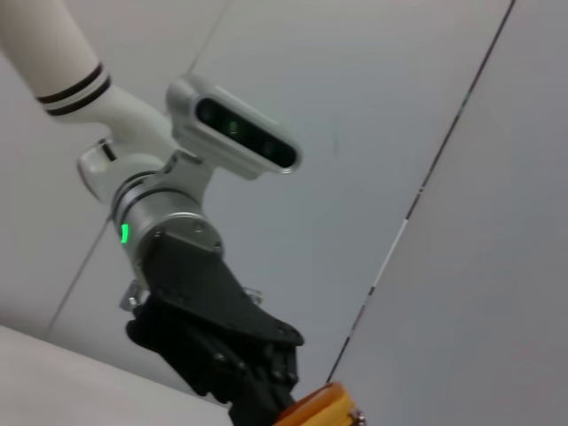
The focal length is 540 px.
Q1. How far back from the lens is the point at (x=69, y=214)? Answer in meters. Answer in JSON.
A1. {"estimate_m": 0.725}

Q2. How far back from the lens is the point at (x=383, y=123)? Answer in meters. Answer in JSON.
A2. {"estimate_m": 0.877}

Q3. How far back from the lens is the point at (x=419, y=58)? Answer in meters. Answer in JSON.
A3. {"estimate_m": 0.884}

Q4. How far back from the lens is the point at (x=489, y=311)? Answer in meters. Answer in JSON.
A4. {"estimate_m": 0.742}

Q5. How far back from the lens is the point at (x=384, y=243)? Answer in meters. Answer in JSON.
A5. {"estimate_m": 0.904}

Q6. How far back from the lens is the point at (x=469, y=18)? Answer in meters. Answer in JSON.
A6. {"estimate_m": 0.906}

